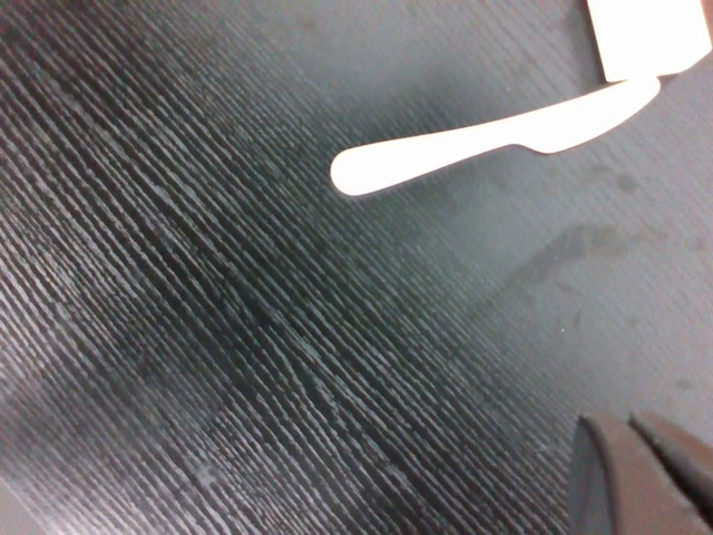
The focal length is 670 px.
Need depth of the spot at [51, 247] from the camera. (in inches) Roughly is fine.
around 13 inches
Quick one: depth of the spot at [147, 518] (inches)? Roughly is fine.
around 12 inches
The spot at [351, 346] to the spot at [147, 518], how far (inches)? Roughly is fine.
around 5 inches
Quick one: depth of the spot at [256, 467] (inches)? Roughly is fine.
around 12 inches
